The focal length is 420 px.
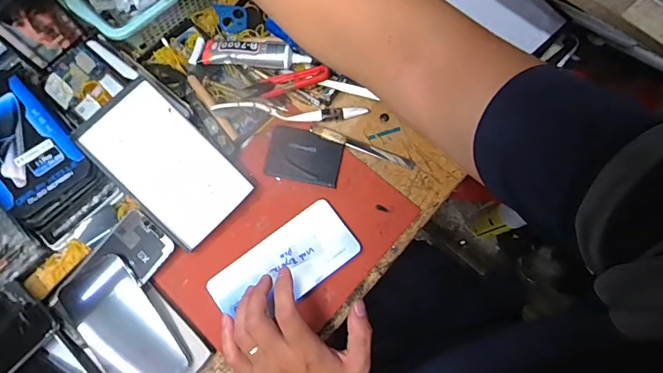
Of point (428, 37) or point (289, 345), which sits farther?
point (289, 345)

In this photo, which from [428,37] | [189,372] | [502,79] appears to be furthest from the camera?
[189,372]

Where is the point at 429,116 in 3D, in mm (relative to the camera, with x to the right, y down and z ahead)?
(72, -51, 310)

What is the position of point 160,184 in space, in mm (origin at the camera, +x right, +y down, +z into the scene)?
(-189, -2, 467)

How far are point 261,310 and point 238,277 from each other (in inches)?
2.92

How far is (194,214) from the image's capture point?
1.530 feet

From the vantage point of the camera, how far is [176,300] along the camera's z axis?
17.65 inches

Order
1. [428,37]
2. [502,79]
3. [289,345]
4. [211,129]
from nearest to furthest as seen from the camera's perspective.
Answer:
[502,79], [428,37], [289,345], [211,129]

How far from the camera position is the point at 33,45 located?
0.475 metres

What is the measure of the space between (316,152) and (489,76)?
0.812 ft

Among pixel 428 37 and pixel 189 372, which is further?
pixel 189 372

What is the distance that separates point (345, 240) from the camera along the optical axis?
1.501 ft

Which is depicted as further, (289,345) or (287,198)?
(287,198)

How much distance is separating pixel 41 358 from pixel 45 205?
0.511 feet

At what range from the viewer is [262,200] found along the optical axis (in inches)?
18.97

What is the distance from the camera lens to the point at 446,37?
0.981ft

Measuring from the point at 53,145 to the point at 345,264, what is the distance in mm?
339

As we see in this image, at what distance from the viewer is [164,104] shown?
1.561ft

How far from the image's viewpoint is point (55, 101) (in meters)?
0.491

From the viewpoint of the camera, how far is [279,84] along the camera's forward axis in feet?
1.663

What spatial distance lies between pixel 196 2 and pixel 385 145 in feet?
0.978

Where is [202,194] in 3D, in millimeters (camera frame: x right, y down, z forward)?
(-144, 9, 470)

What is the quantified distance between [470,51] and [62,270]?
47.3 cm
